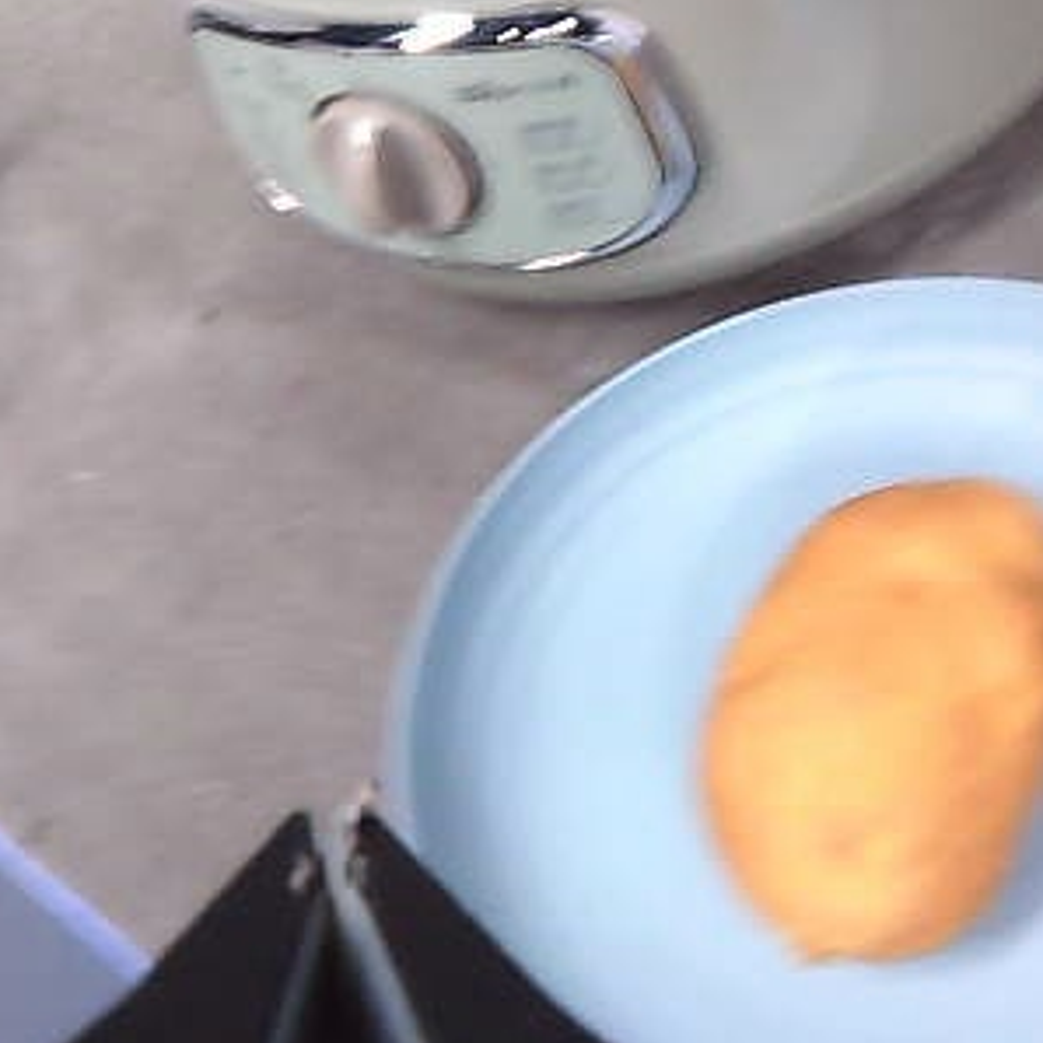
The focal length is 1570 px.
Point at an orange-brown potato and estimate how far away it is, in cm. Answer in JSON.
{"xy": [897, 715], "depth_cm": 27.5}
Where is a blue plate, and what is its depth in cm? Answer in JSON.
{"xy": [586, 628], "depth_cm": 36.5}
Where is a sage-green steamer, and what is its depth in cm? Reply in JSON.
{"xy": [586, 26], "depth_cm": 30.9}
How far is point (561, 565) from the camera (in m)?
0.370
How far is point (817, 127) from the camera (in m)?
0.336
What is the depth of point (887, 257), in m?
0.386
